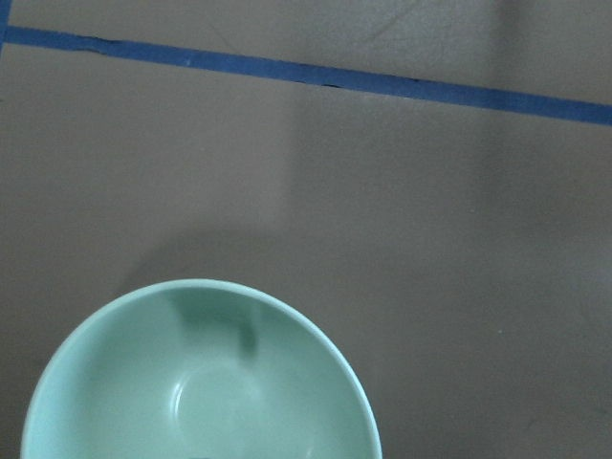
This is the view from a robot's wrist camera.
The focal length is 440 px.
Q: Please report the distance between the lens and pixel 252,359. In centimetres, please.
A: About 20 cm from the camera.
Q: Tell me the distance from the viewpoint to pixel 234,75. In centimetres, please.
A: About 22 cm.
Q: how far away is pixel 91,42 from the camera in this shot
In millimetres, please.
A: 233 mm or so.
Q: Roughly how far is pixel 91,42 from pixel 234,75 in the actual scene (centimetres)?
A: 8 cm or so.
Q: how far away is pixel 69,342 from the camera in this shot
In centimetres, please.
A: 17 cm, roughly.
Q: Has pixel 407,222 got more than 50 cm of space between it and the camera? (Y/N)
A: N
